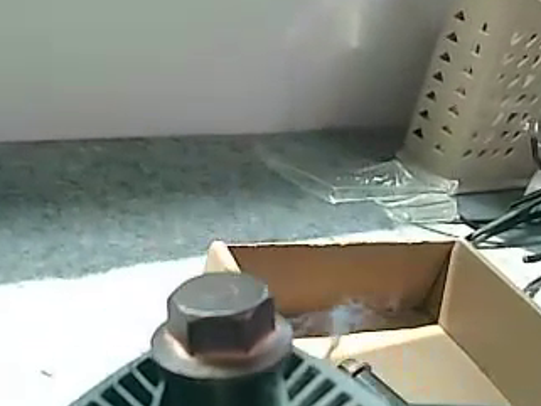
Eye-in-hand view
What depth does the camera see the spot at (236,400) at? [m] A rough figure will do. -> Its depth is about 0.11 metres.
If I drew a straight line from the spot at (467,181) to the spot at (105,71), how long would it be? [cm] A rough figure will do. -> The distance is about 29 centimetres.
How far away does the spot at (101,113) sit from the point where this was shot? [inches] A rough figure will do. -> It's 20 inches away.
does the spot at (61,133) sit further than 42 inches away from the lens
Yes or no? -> no
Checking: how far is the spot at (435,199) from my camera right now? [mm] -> Maybe 561 millimetres.
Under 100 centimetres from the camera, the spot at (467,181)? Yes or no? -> yes
